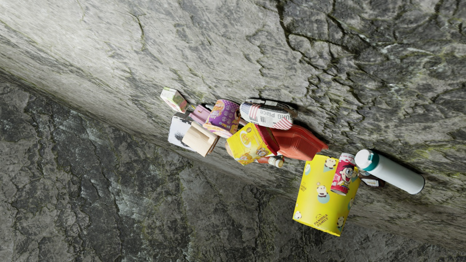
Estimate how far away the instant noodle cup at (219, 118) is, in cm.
104.6
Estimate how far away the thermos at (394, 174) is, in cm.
100.7
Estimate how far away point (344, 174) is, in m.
1.077
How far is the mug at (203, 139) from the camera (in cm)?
122.8
